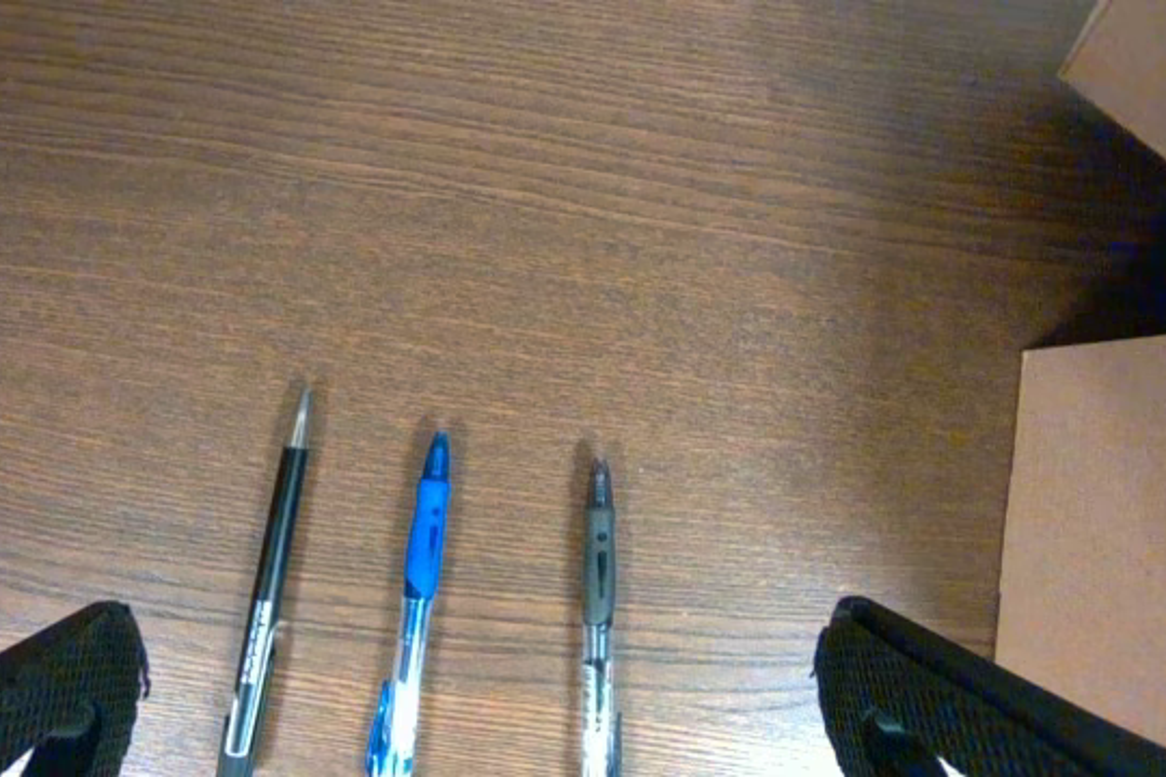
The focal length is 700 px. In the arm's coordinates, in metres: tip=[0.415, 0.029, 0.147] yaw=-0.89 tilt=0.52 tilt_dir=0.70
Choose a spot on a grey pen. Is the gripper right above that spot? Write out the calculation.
Grey pen: at (242, 726)
Spot straight below the gripper: (496, 510)
Offset right in the picture ≈ -0.087 m
Offset up in the picture ≈ -0.074 m
Picture right, in the arm's axes = (cos(yaw), sin(yaw)) = (cos(-0.89), sin(-0.89)) = (0.629, -0.777)
Picture up, in the arm's axes = (-sin(yaw), cos(yaw)) = (0.777, 0.629)
Move = offset right × picture right + offset up × picture up = -0.087 × (0.629, -0.777) + (-0.074) × (0.777, 0.629) = (-0.112, 0.021) m
New position = tip + move = (0.415, 0.029) + (-0.112, 0.021) = (0.303, 0.050) m
Length of the move = √((-0.112)² + 0.021²) = 0.114 m
Lined up (within 0.02 m)? 0.114 ≥ 0.02, so no
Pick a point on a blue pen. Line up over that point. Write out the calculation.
Blue pen: at (396, 715)
Spot straight below the gripper: (496, 510)
Offset right in the picture ≈ -0.034 m
Offset up in the picture ≈ -0.070 m
Picture right, in the arm's axes = (cos(yaw), sin(yaw)) = (cos(-0.89), sin(-0.89)) = (0.629, -0.777)
Picture up, in the arm's axes = (-sin(yaw), cos(yaw)) = (0.777, 0.629)
Move = offset right × picture right + offset up × picture up = -0.034 × (0.629, -0.777) + (-0.070) × (0.777, 0.629) = (-0.076, -0.018) m
New position = tip + move = (0.415, 0.029) + (-0.076, -0.018) = (0.339, 0.011) m
Length of the move = √((-0.076)² + (-0.018)²) = 0.078 m
Lined up before moving (within 0.02 m)? 0.078 ≥ 0.02, so no
